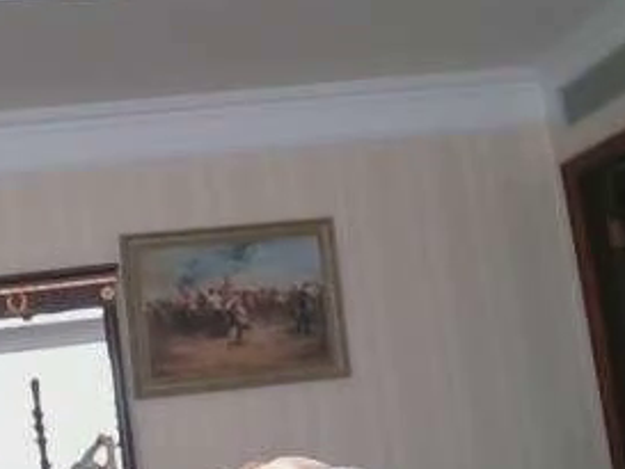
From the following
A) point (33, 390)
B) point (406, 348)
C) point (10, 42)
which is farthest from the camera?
point (406, 348)

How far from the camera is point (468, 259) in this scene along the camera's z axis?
364.5cm

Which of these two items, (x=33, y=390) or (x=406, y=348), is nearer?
(x=33, y=390)

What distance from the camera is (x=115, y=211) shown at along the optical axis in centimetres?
335.6

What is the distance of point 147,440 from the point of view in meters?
3.219

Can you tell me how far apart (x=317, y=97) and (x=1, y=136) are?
1.232m

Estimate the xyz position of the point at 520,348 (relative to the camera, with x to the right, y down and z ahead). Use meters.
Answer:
(0.802, 0.450, 3.622)

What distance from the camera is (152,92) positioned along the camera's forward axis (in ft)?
10.986

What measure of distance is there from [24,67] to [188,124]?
75.5 cm

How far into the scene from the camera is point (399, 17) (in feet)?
10.099

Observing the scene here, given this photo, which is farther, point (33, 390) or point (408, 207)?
point (408, 207)

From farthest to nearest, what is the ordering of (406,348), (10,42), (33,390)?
(406,348) > (33,390) > (10,42)

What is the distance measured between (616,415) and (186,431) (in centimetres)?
163.1

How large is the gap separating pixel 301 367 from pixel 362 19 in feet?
4.162

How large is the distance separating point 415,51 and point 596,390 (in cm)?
149.1

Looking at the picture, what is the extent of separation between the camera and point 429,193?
3.663 meters

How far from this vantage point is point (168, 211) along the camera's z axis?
340.4 cm

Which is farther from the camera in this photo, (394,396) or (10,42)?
(394,396)

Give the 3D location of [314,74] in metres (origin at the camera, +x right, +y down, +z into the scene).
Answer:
(0.001, -0.599, 3.469)

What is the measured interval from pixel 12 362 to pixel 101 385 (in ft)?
1.087

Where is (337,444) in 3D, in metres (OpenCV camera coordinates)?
(0.092, 0.791, 3.382)

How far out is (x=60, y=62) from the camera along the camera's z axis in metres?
2.924

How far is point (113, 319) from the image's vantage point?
323.5cm
